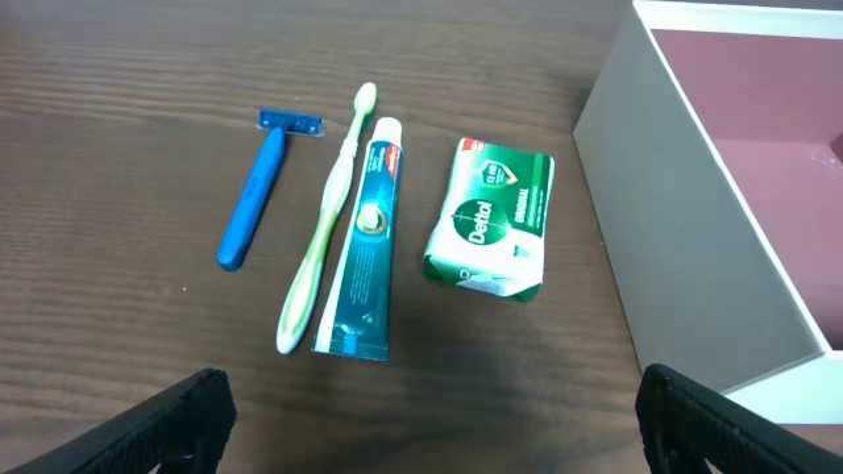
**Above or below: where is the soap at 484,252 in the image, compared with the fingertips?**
Above.

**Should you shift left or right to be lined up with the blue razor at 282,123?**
Left.

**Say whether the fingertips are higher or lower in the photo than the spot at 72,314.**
Lower.

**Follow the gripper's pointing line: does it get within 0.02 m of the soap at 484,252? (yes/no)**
No.

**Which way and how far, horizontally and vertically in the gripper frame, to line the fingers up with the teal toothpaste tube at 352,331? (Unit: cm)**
3.3 cm to the left / 5.3 cm down.

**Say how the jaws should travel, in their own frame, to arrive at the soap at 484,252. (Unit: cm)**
2.9 cm to the right / 2.3 cm down / 10.9 cm forward.

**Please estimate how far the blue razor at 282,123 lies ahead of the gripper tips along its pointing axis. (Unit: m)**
About 0.208 m.

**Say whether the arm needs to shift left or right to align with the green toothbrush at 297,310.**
Left.

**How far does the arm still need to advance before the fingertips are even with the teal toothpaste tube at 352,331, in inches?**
About 3.5 in.

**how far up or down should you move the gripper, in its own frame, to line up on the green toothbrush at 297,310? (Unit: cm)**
4.7 cm down.

